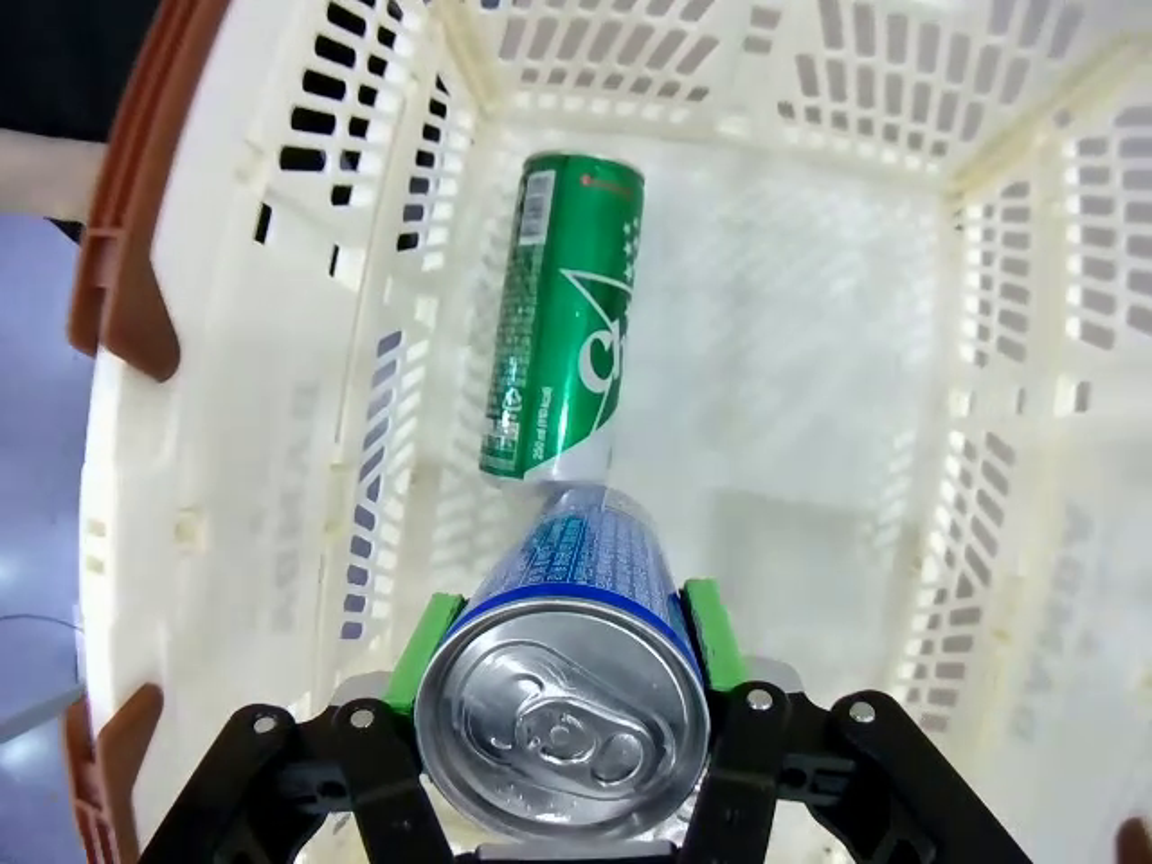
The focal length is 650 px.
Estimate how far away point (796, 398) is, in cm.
27.7
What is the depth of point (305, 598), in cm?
19.3
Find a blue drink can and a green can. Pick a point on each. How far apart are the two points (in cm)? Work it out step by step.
Blue drink can: at (562, 693), depth ≈ 10.8 cm
Green can: at (562, 324), depth ≈ 23.3 cm
Difference in the image plane ≈ 8.7 cm
Depth difference = 23.3 - 10.8 = 12.5 cm
Straight-line distance = sqrt(difference in the image plane^2 + depth difference^2) = sqrt(8.7^2 + 12.5^2) = 15.2 cm
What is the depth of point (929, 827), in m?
0.07
